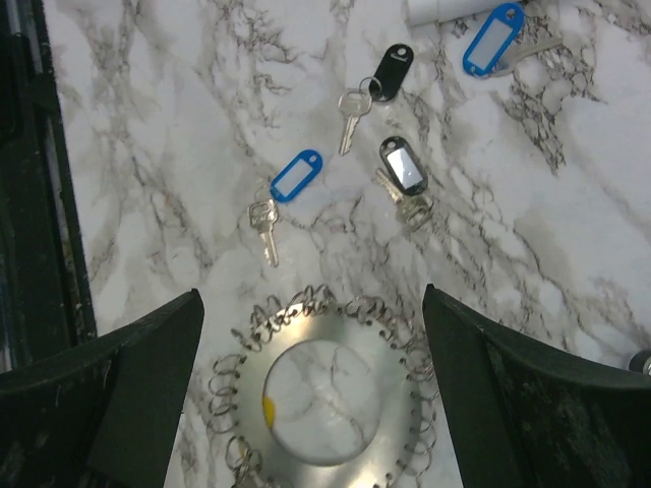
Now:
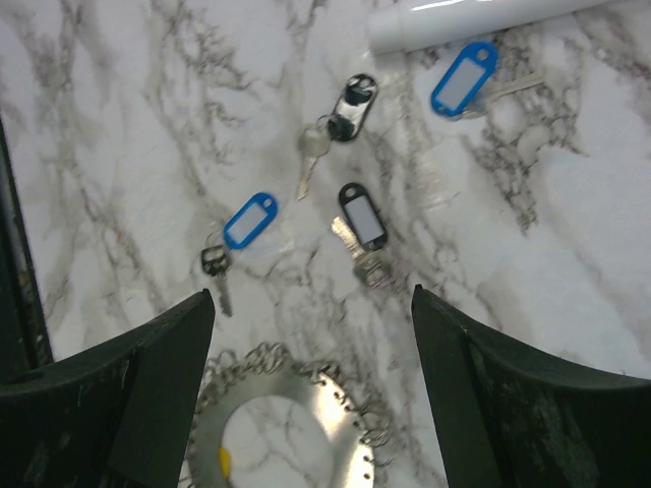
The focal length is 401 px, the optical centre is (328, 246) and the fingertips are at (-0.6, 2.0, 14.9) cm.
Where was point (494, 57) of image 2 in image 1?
[521, 16]
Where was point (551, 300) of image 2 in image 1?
[584, 232]
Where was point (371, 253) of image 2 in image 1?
[411, 199]
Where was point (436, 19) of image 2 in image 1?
out of view
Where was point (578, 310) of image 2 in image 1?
[609, 240]
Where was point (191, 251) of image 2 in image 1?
[238, 207]
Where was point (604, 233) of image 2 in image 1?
[628, 169]
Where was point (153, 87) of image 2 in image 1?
[205, 65]
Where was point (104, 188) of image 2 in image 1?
[154, 155]
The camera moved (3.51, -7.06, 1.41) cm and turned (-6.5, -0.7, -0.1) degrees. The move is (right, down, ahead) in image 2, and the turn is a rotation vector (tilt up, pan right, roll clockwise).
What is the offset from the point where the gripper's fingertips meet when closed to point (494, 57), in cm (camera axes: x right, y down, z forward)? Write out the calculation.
Same point in image 1: (521, 16)
Lens distortion: small
Corrected for the turn = (521, 16) rotated by (6.5, 0.7, 0.1) degrees = (543, -50)
Parallax in y = -50 − 57 = -107 px
Pixels from centre = -50 − 246 = -296 px
Depth = (focal length × move down − pixels from centre × move ahead) / parallax = (401 × (-7.06) − (-296) × 1.41) / (-107) = (-2831.06 − (-417.36)) / (-107) = -2413.7 / (-107) = 22.6 cm
Right of the camera ≈ 9.5 cm
Down from the camera ≈ -10.7 cm
Offset = (right, down, depth) − fingertips = (9.5, -10.7, 22.6) − (-0.6, 2.0, 14.9) = (10.1, -12.7, 7.7) cm
Would the fingertips close on that exact spot? no
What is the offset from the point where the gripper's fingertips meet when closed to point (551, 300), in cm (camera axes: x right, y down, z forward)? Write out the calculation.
Same point in image 1: (584, 232)
Lens distortion: small
Corrected for the turn = (584, 232) rotated by (6.5, 0.7, 0.1) degrees = (594, 186)
Parallax in y = 186 − 300 = -114 px
Pixels from centre = 186 − 246 = -60 px
Depth = (focal length × move down − pixels from centre × move ahead) / parallax = (401 × (-7.06) − (-60) × 1.41) / (-114) = (-2831.06 − (-84.6)) / (-114) = -2746.46 / (-114) = 24.1 cm
Right of the camera ≈ 13.6 cm
Down from the camera ≈ 3.3 cm
Offset = (right, down, depth) − fingertips = (13.6, 3.3, 24.1) − (-0.6, 2.0, 14.9) = (14.2, 1.3, 9.2) cm
Would the fingertips close on that exact spot? no
